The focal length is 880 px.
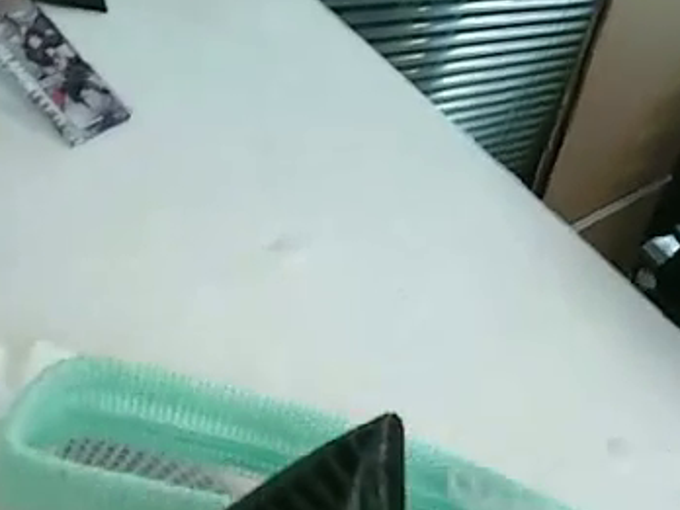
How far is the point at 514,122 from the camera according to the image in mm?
1304

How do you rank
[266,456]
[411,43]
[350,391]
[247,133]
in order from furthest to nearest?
[411,43] > [247,133] > [350,391] > [266,456]

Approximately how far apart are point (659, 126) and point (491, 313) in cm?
98.3

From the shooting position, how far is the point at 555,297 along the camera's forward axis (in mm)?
540

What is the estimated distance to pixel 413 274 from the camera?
52.5 cm

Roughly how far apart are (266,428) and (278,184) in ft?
1.329

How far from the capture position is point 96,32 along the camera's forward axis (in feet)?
2.059

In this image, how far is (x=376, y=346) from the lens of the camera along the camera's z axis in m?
0.475

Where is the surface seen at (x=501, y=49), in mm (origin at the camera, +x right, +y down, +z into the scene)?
(217, -278, 1189)

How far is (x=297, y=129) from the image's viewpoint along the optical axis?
23.74 inches

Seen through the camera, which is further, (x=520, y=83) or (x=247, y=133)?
(x=520, y=83)

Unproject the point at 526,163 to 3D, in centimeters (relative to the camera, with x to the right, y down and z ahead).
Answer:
(29.2, -14.6, 137.0)

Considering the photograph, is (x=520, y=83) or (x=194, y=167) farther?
(x=520, y=83)

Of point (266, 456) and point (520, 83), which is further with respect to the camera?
point (520, 83)

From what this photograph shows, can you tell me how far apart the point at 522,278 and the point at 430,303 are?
74 millimetres

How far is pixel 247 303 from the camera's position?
1.566 ft

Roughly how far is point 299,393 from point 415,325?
8.7 centimetres

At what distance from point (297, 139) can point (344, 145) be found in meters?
0.032

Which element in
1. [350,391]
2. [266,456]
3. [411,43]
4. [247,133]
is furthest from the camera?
[411,43]

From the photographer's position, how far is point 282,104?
24.43 inches

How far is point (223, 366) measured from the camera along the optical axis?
443 millimetres

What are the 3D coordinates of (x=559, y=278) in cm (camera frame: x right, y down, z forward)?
(14.1, 1.5, 55.6)

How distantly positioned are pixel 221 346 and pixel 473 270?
0.562 feet
